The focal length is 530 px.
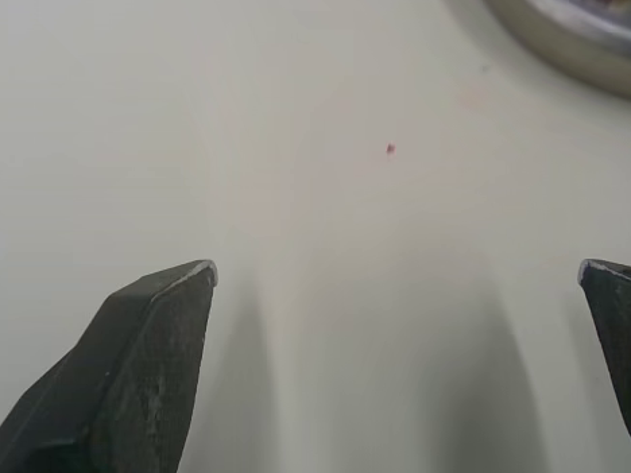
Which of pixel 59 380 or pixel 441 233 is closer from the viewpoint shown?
pixel 59 380

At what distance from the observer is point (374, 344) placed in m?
0.12

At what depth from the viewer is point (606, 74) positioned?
15.0 cm

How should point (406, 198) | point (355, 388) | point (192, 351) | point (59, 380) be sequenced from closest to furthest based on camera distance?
point (59, 380), point (192, 351), point (355, 388), point (406, 198)

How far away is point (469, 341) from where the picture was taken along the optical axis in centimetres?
12.0

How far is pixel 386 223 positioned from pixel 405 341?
3.1 cm

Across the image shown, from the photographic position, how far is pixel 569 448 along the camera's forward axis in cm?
10.8

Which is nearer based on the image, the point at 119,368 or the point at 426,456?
the point at 119,368

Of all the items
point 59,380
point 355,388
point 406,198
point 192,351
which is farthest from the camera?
point 406,198

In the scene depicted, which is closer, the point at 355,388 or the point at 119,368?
the point at 119,368

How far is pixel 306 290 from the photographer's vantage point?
0.13m

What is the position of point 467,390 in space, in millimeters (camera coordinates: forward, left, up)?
(115, -33, -34)

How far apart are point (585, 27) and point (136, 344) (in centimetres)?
14.1

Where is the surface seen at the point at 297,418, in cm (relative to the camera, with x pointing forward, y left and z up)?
(11.3, 0.4, -3.8)

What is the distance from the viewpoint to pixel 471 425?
0.11 meters

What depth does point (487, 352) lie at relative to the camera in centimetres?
11.9

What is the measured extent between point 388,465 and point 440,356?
2.6cm

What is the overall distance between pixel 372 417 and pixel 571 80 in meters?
0.12

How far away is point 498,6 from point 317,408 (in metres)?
0.14

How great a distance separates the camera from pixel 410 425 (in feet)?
0.37

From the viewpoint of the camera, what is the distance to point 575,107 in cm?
15.3

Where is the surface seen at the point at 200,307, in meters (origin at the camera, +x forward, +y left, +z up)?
(0.100, 0.021, -0.013)

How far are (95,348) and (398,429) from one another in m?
0.07
